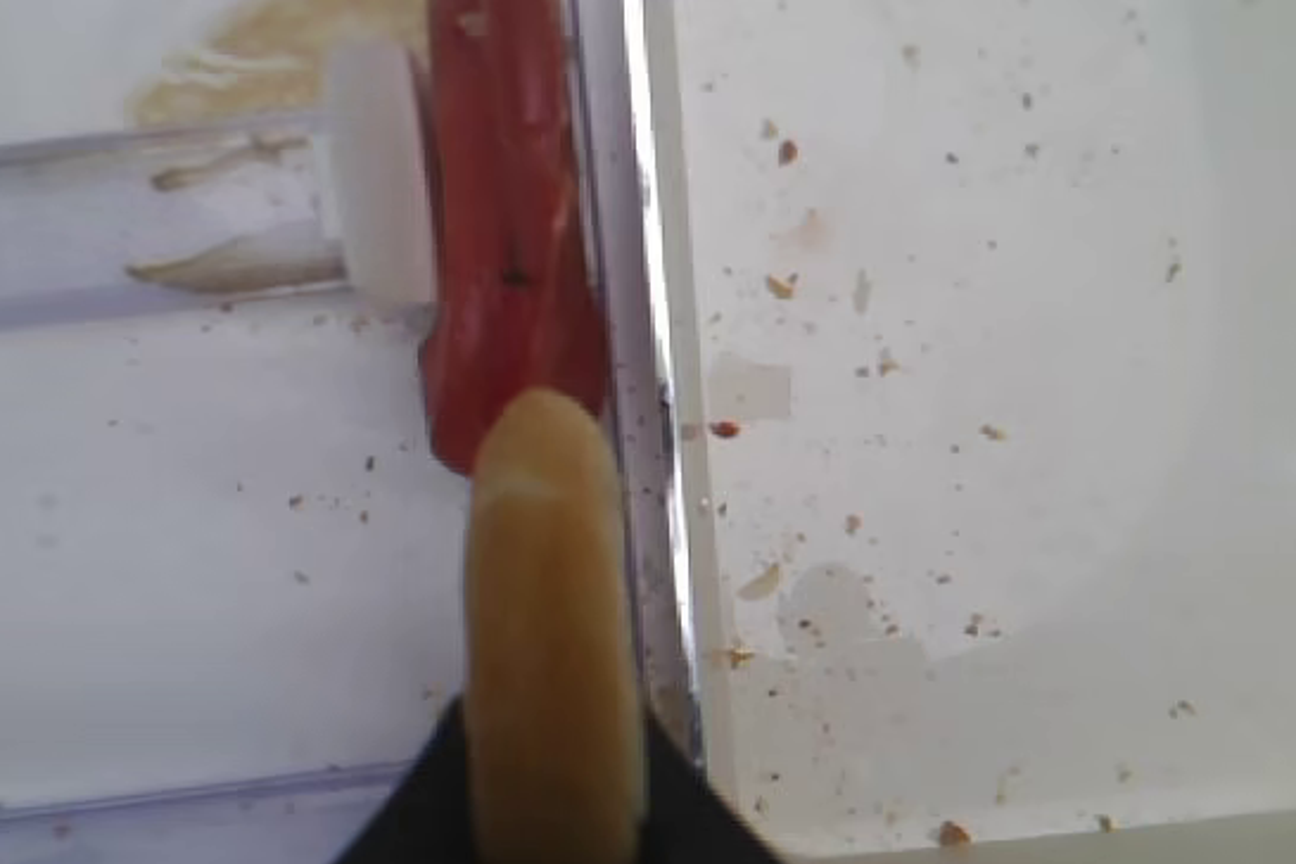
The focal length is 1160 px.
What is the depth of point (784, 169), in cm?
22.4
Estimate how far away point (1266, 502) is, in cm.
23.7
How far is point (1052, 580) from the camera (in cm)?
24.2
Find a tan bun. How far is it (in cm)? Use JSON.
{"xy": [554, 699], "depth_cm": 8.6}
